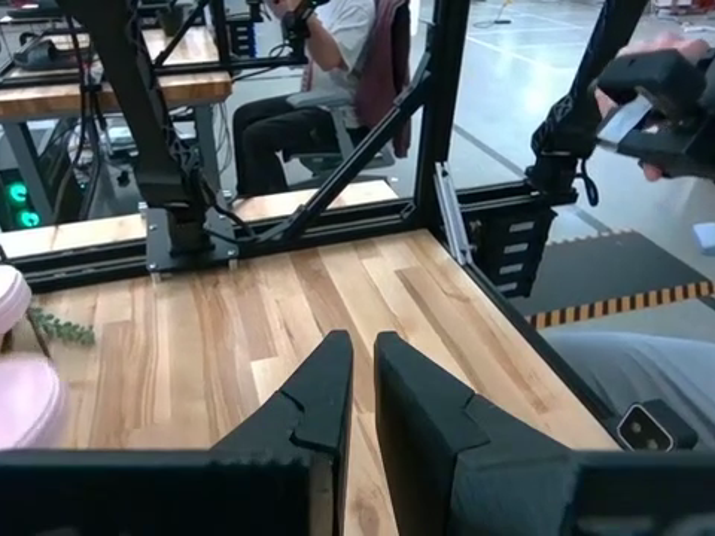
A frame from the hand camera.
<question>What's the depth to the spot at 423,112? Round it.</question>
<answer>Its depth is about 0.7 m.</answer>
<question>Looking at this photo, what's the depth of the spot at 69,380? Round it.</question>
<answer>0.5 m.</answer>
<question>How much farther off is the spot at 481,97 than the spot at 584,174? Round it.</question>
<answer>By about 3.1 m.</answer>
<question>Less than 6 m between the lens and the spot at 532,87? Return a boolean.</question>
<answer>true</answer>
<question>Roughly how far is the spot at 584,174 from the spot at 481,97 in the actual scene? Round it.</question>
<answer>approx 3.4 m</answer>
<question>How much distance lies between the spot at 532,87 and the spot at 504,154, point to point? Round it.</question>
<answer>They're about 1.5 m apart.</answer>
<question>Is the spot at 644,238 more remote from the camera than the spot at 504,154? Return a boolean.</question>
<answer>false</answer>
